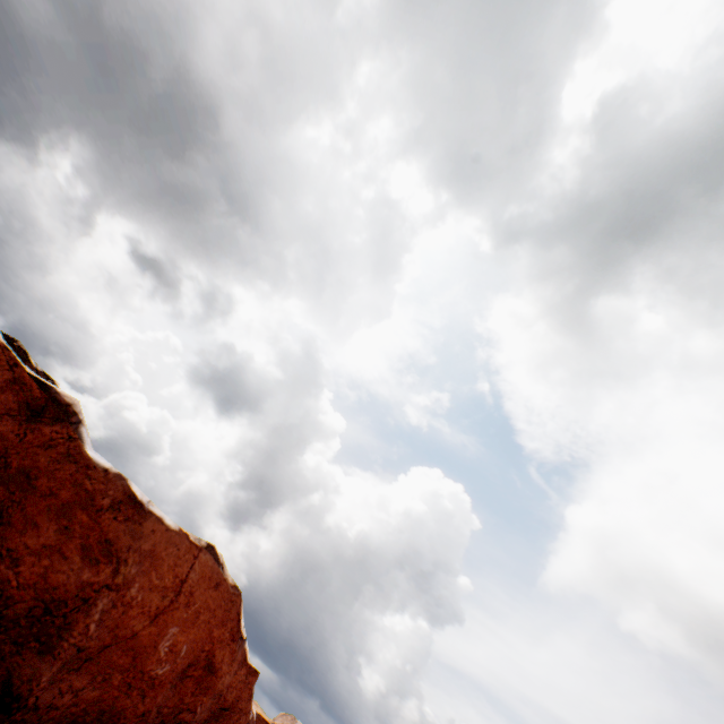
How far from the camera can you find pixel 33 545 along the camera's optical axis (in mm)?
12273

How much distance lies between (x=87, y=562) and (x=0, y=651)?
364cm

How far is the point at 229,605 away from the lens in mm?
18469

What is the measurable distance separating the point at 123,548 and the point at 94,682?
585 centimetres

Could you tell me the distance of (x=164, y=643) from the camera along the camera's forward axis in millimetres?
15586

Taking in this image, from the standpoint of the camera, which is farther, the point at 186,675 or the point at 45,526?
the point at 186,675

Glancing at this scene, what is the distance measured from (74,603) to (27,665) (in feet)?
7.72

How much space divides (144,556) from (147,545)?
16.3 inches

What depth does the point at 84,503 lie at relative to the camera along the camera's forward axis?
42.4 ft

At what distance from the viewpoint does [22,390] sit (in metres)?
12.7

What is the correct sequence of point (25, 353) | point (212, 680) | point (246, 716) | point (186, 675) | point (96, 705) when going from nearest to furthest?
point (96, 705) < point (186, 675) < point (212, 680) < point (246, 716) < point (25, 353)

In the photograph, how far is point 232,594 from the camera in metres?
18.8

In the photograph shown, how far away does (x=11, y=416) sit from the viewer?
1259 cm

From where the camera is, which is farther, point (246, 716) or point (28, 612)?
point (246, 716)

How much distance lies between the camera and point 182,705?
18.2m

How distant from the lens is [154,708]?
16375 mm

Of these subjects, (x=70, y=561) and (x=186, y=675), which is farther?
(x=186, y=675)

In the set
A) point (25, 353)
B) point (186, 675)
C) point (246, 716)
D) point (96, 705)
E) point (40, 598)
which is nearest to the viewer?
point (40, 598)

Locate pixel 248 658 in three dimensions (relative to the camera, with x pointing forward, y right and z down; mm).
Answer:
(22578, -7091, 18521)

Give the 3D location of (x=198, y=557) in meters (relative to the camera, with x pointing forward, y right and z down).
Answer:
(16.27, -7.34, 8.77)

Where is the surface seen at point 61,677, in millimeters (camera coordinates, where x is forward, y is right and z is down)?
(13039, -10818, 11348)

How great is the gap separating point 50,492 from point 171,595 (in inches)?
260

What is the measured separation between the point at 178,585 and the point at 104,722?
5.88 metres
